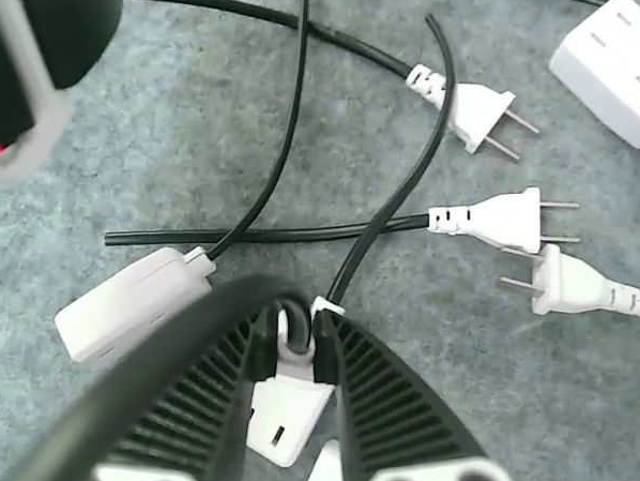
pixel x=559, y=366 observed depth (centimeters) = 17.1
the white outlet socket at x=283, y=416 observed depth (centimeters) = 16.3
pixel x=28, y=195 depth estimate (centimeters) = 21.5
the white outlet socket at x=283, y=416–pixel x=284, y=155 distance (centimeters) = 10.0
measured distance pixel x=460, y=203 to pixel x=28, y=195 (centimeters) = 18.5
camera-to-pixel x=284, y=155 distance (centimeters) = 19.8
